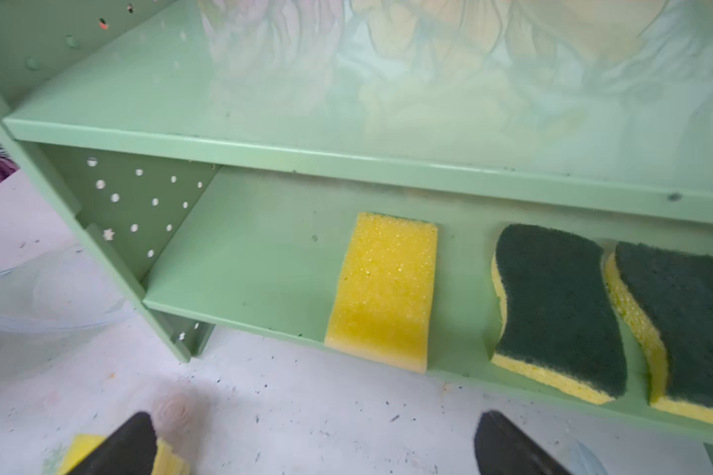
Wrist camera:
If the dark-green-topped sponge at pixel (560, 341) is struck on the side facing away from the yellow sponge at pixel (379, 325), which way does it get knocked from the camera's view, right or left?
1: right
2: left
=> 2
From the camera's view, which side of the gripper is the yellow sponge at pixel (379, 325) not on, right or left?
1: left
2: right
=> 1
Which way should the gripper move sideways to back away from the dark-green-topped sponge at pixel (560, 341), left or right, from the camera's view?
1: right
2: left
=> 2
